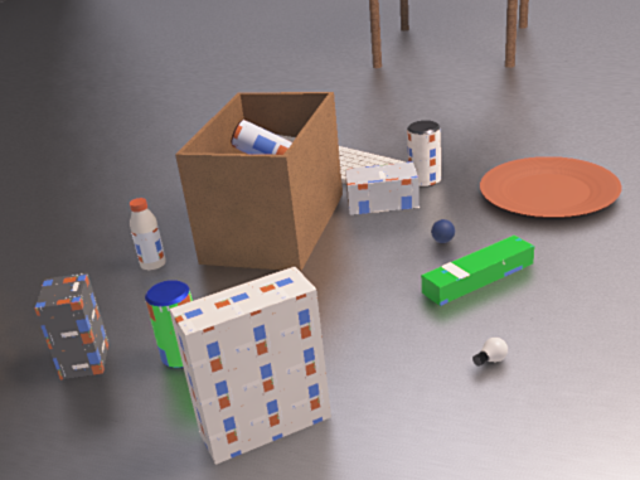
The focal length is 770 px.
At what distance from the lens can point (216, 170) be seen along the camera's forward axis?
4.257 ft

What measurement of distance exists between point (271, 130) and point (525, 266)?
1.910 ft

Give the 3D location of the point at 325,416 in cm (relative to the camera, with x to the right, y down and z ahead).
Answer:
(0.8, 23.7, 101.9)

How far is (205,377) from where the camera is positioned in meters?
0.902

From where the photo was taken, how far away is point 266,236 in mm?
1338

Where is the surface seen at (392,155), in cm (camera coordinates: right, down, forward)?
(16.3, -19.0, 174.8)

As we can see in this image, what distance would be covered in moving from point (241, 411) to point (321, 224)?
58.1cm

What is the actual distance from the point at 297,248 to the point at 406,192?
0.940 feet

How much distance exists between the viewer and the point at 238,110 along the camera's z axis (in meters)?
1.539

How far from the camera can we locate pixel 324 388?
0.996 metres

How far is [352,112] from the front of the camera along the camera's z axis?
2005 mm

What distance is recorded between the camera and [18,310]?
4.374 feet

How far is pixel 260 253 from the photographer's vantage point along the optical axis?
1.361 metres

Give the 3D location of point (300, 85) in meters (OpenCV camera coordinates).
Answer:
(-0.057, -0.446, 2.239)

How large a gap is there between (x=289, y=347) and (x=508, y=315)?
0.411m

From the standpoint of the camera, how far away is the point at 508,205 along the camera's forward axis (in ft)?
4.794

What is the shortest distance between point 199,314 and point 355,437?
270 millimetres

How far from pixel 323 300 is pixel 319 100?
1.435 ft
